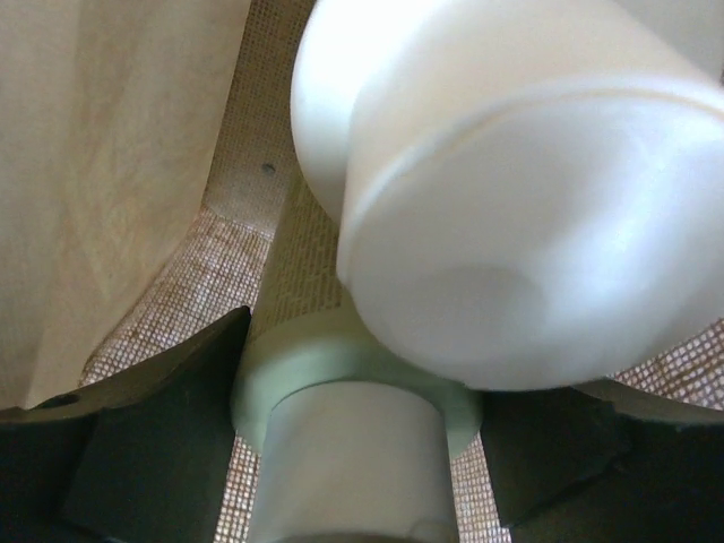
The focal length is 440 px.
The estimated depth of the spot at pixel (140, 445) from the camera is 7.5cm.
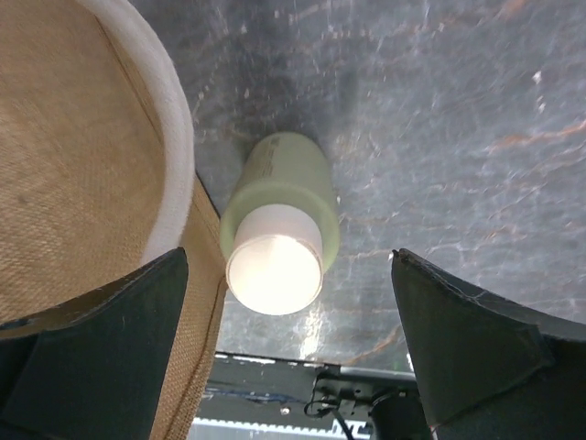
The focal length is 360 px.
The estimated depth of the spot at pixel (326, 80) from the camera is 27.6cm.
